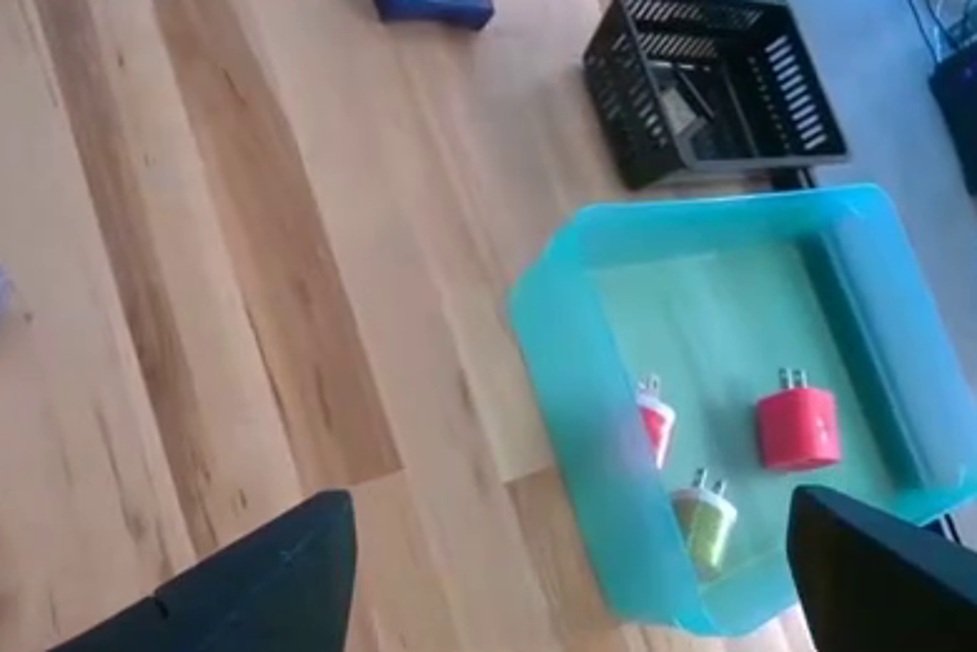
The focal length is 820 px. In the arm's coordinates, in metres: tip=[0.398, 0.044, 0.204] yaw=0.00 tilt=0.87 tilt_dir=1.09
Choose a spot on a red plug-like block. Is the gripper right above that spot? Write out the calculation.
Red plug-like block: at (800, 432)
Where the gripper would land: (246, 628)
Offset right in the picture ≈ 0.267 m
Offset up in the picture ≈ 0.110 m
Picture right, in the arm's axes = (cos(yaw), sin(yaw)) = (cos(0.00), sin(0.00)) = (1.000, 0.000)
Picture up, in the arm's axes = (-sin(yaw), cos(yaw)) = (0.000, 1.000)
Move = offset right × picture right + offset up × picture up = 0.267 × (1.000, 0.000) + 0.110 × (0.000, 1.000) = (0.267, 0.110) m
New position = tip + move = (0.398, 0.044) + (0.267, 0.110) = (0.665, 0.154) m
Distance to move = √(0.267² + 0.110²) = 0.289 m
Lined up (within 0.02 m)? 0.289 ≥ 0.02, so no
